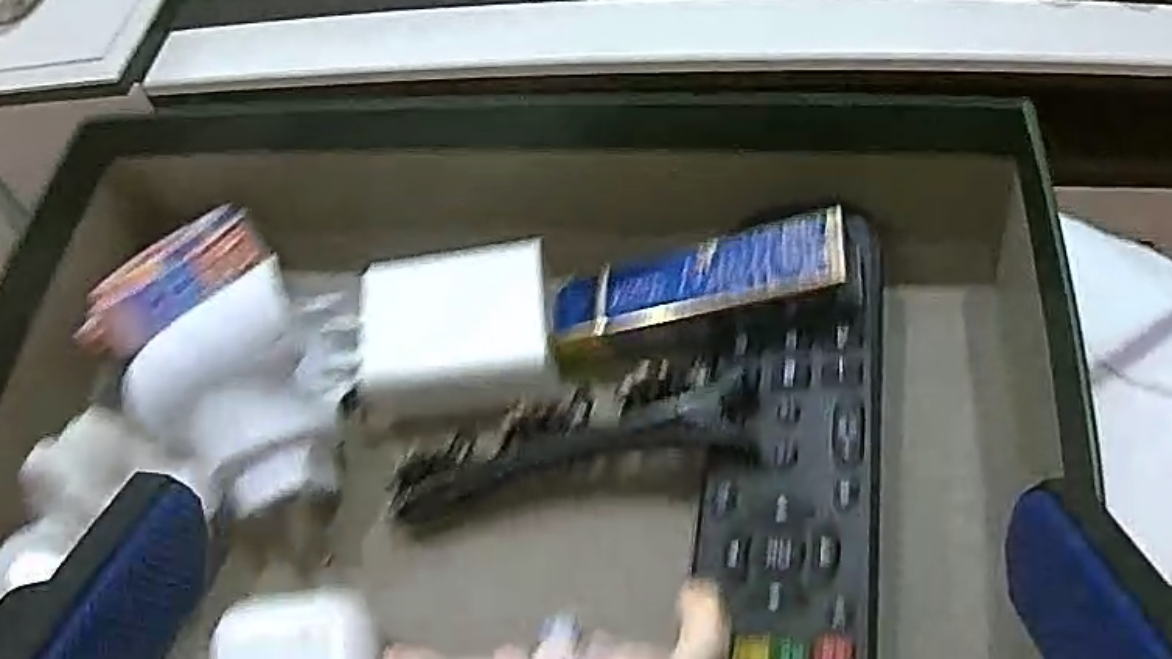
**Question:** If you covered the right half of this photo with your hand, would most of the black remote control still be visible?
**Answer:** no

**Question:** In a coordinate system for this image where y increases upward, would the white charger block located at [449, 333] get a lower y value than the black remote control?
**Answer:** no

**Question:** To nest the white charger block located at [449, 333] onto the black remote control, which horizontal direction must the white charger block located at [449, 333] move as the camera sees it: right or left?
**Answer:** right

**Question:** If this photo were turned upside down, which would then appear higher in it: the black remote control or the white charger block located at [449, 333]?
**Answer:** the black remote control

